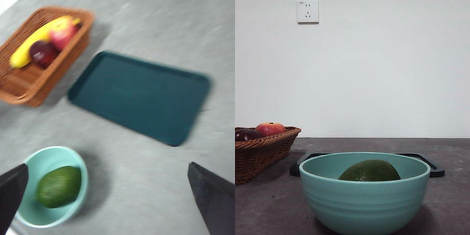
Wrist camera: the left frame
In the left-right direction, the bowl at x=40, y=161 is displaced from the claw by 11.4 cm to the left.
